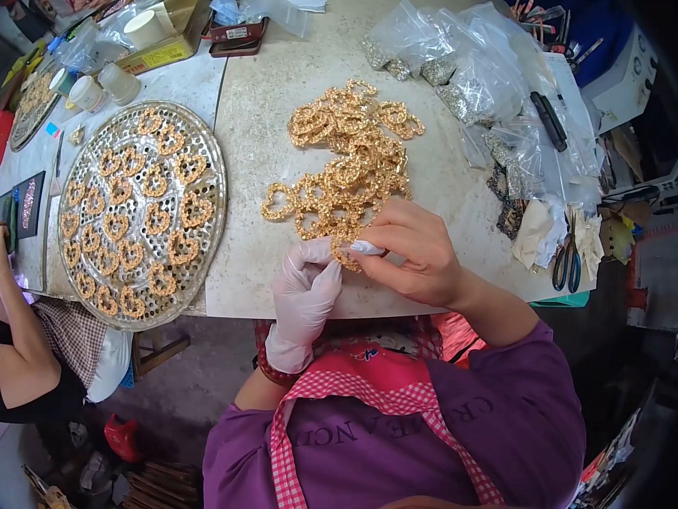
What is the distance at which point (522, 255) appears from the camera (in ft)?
1.132

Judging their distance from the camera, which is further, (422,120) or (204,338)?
(204,338)

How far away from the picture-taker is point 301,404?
0.881 feet

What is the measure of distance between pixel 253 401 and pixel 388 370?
0.695 ft

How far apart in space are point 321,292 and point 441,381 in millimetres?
172

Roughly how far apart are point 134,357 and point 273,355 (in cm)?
62.7

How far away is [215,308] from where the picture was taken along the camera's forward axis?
0.304 meters

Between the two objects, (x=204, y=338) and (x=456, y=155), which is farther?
(x=204, y=338)

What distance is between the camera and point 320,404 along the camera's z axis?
0.858 ft

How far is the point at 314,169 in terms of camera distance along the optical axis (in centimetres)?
32.4

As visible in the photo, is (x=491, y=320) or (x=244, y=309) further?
(x=244, y=309)

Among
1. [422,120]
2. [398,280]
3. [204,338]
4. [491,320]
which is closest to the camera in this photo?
[398,280]

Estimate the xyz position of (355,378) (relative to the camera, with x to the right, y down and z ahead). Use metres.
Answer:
(0.020, 0.131, 0.255)

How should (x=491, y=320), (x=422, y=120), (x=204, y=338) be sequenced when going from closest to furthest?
(x=491, y=320)
(x=422, y=120)
(x=204, y=338)

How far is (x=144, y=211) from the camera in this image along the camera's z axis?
0.296 m

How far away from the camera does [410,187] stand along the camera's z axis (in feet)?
1.109

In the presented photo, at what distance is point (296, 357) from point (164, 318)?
0.646 ft

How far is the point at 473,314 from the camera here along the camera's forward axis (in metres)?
0.262

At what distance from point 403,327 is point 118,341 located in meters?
0.681

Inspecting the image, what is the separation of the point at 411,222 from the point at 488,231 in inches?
8.68

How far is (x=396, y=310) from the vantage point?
0.336 meters

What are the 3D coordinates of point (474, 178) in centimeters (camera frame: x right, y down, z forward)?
(21.1, -11.5, 35.1)

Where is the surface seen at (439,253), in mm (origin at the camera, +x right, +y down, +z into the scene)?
(79, -1, 195)
